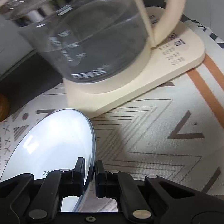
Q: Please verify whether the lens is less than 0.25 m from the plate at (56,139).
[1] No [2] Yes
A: 2
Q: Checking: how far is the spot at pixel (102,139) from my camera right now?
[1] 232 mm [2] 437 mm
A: 1
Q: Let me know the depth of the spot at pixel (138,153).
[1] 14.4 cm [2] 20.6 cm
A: 2
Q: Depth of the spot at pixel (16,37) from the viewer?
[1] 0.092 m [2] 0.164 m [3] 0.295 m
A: 3
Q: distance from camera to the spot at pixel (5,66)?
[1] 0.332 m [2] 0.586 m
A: 1
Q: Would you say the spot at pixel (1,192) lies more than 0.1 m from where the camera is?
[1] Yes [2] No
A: 2
